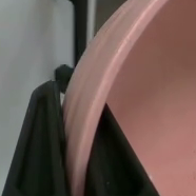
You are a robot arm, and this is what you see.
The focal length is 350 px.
In three-dimensional space, how far apart are the spot at <87, 182> and the spot at <80, 87>?
(A) 27 mm
(B) 16 mm
(C) 9 mm
(D) 5 mm

(A)

Of the spot at <169, 114> and the spot at <80, 79>, which has the smaller depth?
(A) the spot at <80, 79>
(B) the spot at <169, 114>

(A)

Taking depth into account, what's the distance between the spot at <80, 79> and the spot at <169, 114>?
(A) 42 mm
(B) 71 mm
(C) 14 mm
(D) 24 mm

(B)

Measure the straight-line distance from the spot at <167, 81> to the spot at <154, 100>.

10 mm

Camera distance of the spot at <119, 171>?
(A) 87 mm
(B) 309 mm
(C) 581 mm
(D) 164 mm

(A)

Between the spot at <154, 100> and the spot at <80, 87>, what's closest to the camera?
(A) the spot at <80, 87>
(B) the spot at <154, 100>

(A)

